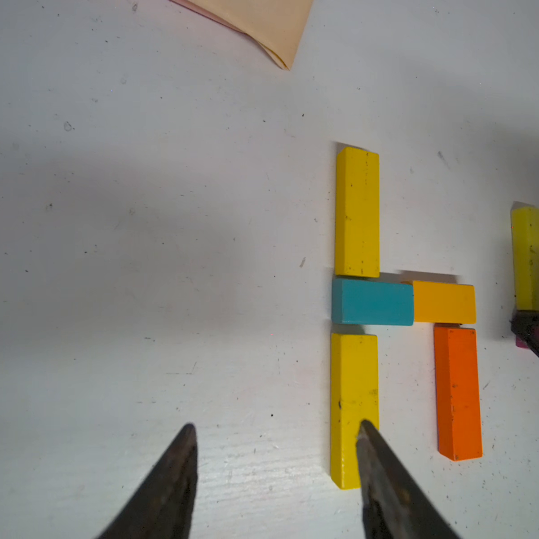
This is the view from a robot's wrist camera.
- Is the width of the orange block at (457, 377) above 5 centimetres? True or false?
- false
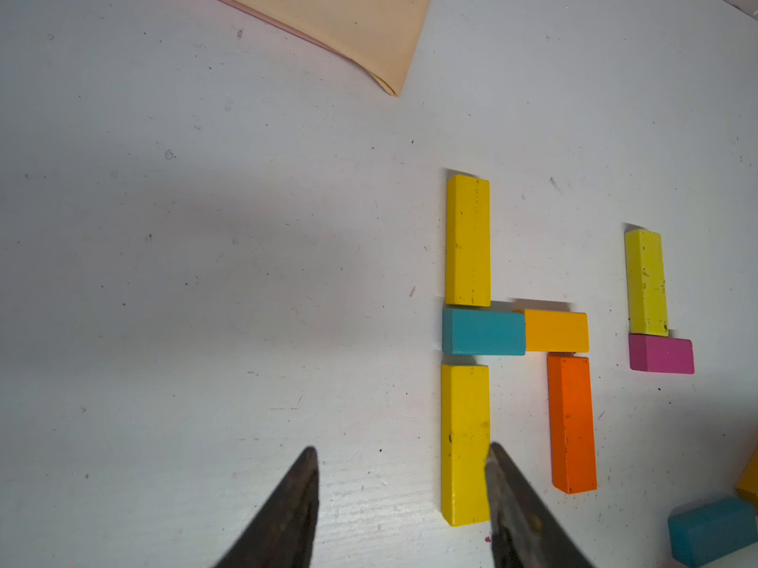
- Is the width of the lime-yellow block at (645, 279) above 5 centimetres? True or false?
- false
